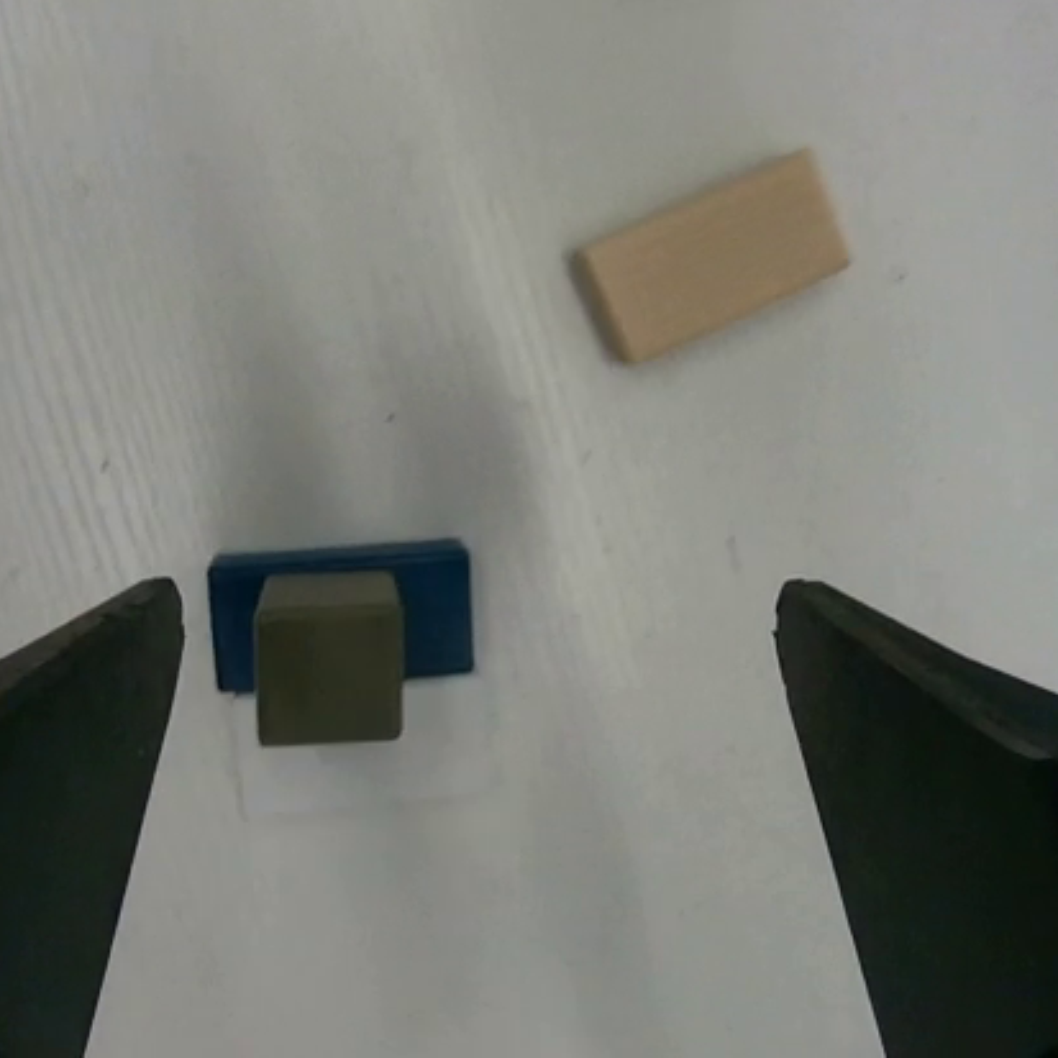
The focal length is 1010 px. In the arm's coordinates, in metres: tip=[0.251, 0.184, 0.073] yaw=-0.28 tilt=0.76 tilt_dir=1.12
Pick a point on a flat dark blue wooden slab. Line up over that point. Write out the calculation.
Flat dark blue wooden slab: pixel (429, 593)
Where the gripper would land: (434, 487)
Offset right in the picture ≈ -0.003 m
Offset up in the picture ≈ -0.023 m
Picture right, in the arm's axes = (cos(yaw), sin(yaw)) = (cos(-0.28), sin(-0.28)) = (0.961, -0.276)
Picture up, in the arm's axes = (-sin(yaw), cos(yaw)) = (0.276, 0.961)
Move = offset right * picture right + offset up * picture up = -0.003 * (0.961, -0.276) + (-0.023) * (0.276, 0.961) = (-0.009, -0.021) m
Goal = tip + move = (0.251, 0.184) + (-0.009, -0.021) = (0.242, 0.163) m
Distance to move = sqrt((-0.009)^2 + (-0.021)^2) = 0.023 m
Already lined up (within 0.02 m)? 0.023 >= 0.02, so no
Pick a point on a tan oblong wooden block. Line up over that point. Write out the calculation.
Tan oblong wooden block: pixel (713, 254)
Where the gripper would land: (434, 487)
Offset right in the picture ≈ 0.062 m
Offset up in the picture ≈ 0.052 m
Picture right, in the arm's axes = (cos(yaw), sin(yaw)) = (cos(-0.28), sin(-0.28)) = (0.961, -0.276)
Picture up, in the arm's axes = (-sin(yaw), cos(yaw)) = (0.276, 0.961)
Move = offset right * picture right + offset up * picture up = 0.062 * (0.961, -0.276) + 0.052 * (0.276, 0.961) = (0.074, 0.033) m
Goal = tip + move = (0.251, 0.184) + (0.074, 0.033) = (0.325, 0.217) m
Distance to move = sqrt(0.074^2 + 0.033^2) = 0.081 m
Already lined up (within 0.02 m)? 0.081 >= 0.02, so no
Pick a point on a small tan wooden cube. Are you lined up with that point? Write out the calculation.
Small tan wooden cube: pixel (331, 659)
Where the gripper would land: (434, 487)
Offset right in the picture ≈ -0.025 m
Offset up in the picture ≈ -0.027 m
Picture right, in the arm's axes = (cos(yaw), sin(yaw)) = (cos(-0.28), sin(-0.28)) = (0.961, -0.276)
Picture up, in the arm's axes = (-sin(yaw), cos(yaw)) = (0.276, 0.961)
Move = offset right * picture right + offset up * picture up = -0.025 * (0.961, -0.276) + (-0.027) * (0.276, 0.961) = (-0.031, -0.019) m
Goal = tip + move = (0.251, 0.184) + (-0.031, -0.019) = (0.220, 0.165) m
Distance to move = sqrt((-0.031)^2 + (-0.019)^2) = 0.036 m
Lined up (within 0.02 m)? 0.036 >= 0.02, so no
